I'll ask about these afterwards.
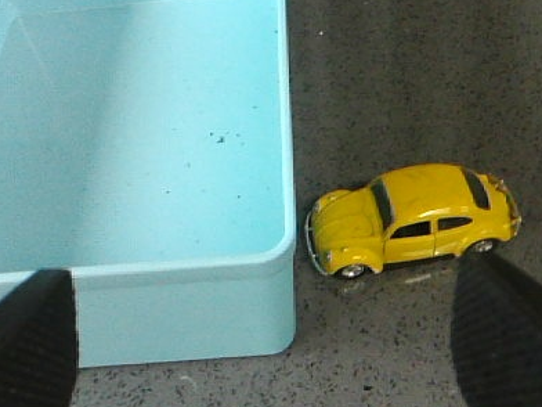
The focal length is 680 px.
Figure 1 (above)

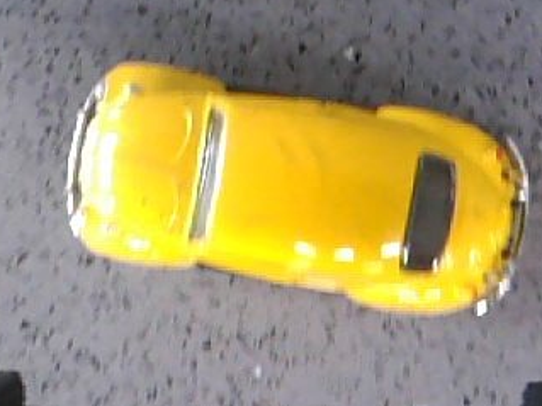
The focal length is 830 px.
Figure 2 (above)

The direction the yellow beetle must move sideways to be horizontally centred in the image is left.
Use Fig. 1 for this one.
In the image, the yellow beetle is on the right.
